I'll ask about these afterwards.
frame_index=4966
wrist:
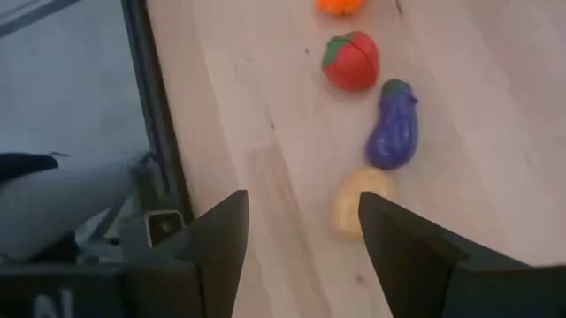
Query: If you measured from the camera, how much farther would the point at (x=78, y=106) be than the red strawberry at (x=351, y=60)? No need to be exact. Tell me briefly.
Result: Something like 79 centimeters.
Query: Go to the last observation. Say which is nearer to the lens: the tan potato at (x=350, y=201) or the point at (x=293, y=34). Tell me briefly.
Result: The closer one is the tan potato at (x=350, y=201).
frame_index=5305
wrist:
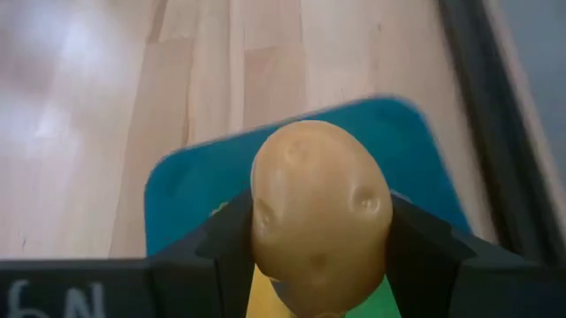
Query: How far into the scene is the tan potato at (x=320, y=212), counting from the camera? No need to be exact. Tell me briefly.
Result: The tan potato at (x=320, y=212) sits about 8 centimeters away.
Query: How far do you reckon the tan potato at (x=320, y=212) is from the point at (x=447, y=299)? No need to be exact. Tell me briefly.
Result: roughly 3 centimeters
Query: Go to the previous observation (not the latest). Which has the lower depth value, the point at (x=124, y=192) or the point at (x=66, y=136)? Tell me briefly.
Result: The point at (x=124, y=192) is closest.
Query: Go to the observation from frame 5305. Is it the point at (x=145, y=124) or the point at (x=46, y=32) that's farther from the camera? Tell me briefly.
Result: The point at (x=46, y=32) is more distant.
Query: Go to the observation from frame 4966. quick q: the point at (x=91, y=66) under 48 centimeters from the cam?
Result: no
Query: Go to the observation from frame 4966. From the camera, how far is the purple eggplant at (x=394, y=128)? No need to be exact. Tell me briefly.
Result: About 20 centimeters from the camera.
